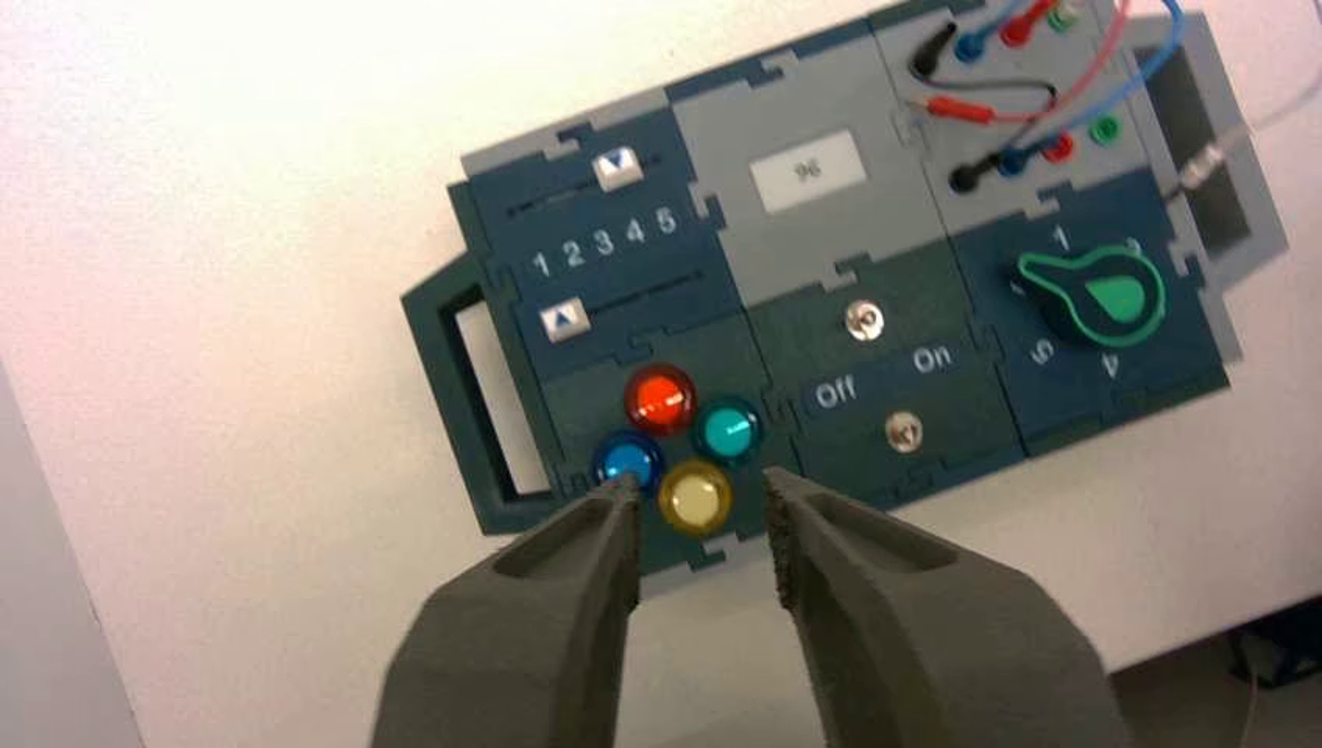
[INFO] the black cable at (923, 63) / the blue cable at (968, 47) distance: 2.2cm
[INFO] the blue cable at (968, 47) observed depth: 30.5cm
